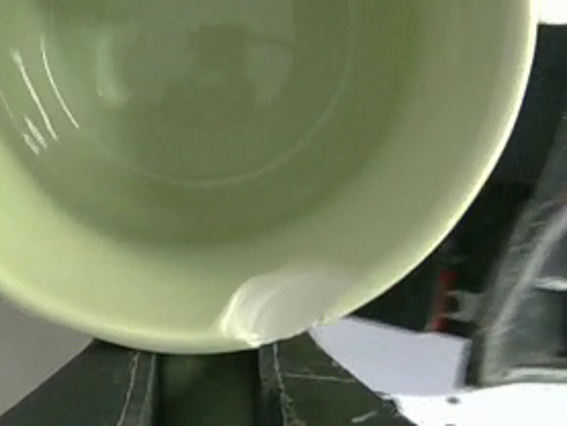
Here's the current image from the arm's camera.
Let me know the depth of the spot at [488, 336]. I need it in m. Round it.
The camera is 0.18 m from the spot at [488, 336].

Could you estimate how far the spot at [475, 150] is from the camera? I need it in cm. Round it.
Approximately 11 cm.

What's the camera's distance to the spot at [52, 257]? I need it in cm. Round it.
Somewhere near 11 cm.

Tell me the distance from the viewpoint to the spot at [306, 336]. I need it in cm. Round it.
11 cm, roughly.

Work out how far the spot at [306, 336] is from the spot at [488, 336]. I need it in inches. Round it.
Estimated: 3 in.

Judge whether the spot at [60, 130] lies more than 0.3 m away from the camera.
No.

